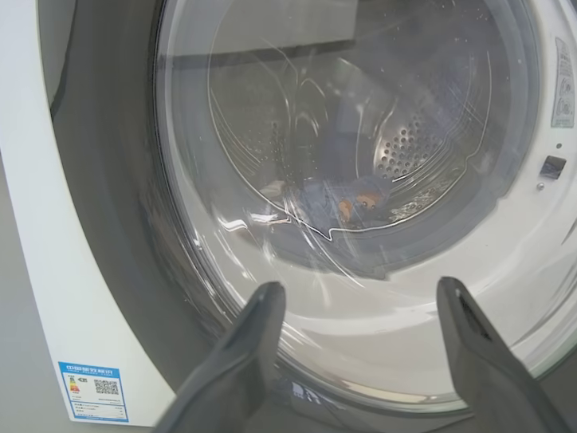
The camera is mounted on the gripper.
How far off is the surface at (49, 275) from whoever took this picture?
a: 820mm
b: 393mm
b
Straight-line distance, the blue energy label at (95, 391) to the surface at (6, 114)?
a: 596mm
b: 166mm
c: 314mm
c
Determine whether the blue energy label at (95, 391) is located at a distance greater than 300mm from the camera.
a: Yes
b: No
a
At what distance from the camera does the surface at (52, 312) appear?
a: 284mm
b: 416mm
b
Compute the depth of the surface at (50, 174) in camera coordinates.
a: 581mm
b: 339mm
b
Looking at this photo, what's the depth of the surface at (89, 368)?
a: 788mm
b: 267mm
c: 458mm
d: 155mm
c
